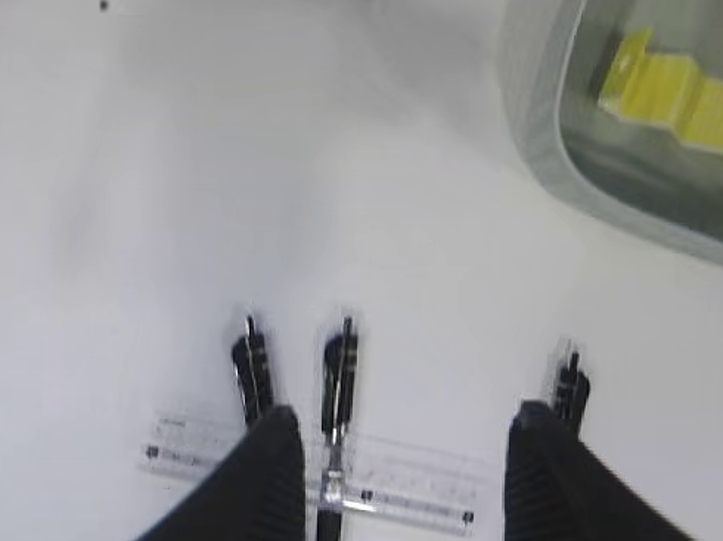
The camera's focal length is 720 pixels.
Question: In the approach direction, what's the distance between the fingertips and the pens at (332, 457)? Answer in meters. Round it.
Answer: Estimated 0.18 meters.

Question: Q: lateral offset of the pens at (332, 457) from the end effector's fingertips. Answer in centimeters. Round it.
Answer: My estimate is 3 centimeters to the left.

